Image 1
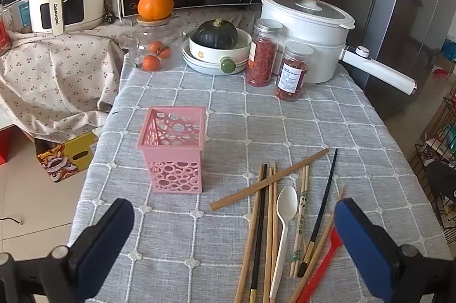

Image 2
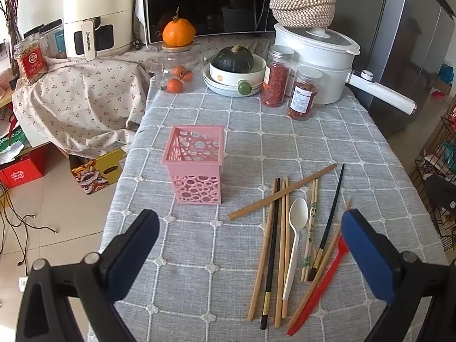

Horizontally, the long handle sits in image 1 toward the right.
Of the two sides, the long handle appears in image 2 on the right.
